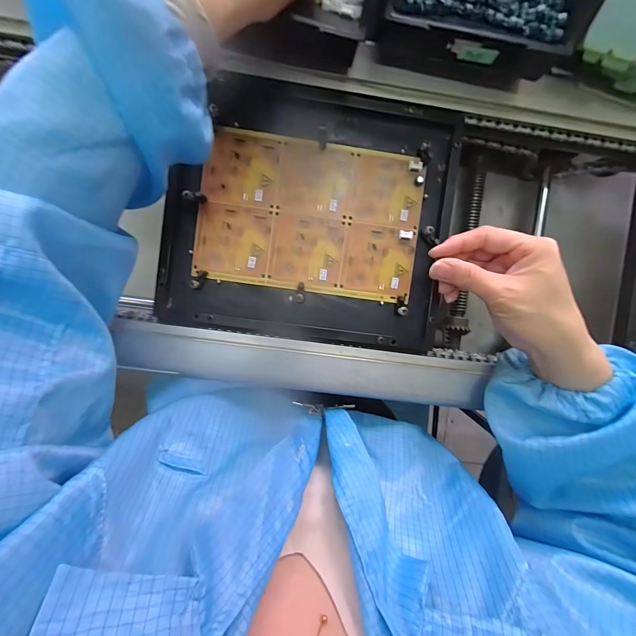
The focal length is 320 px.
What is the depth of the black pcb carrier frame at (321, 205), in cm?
29.9
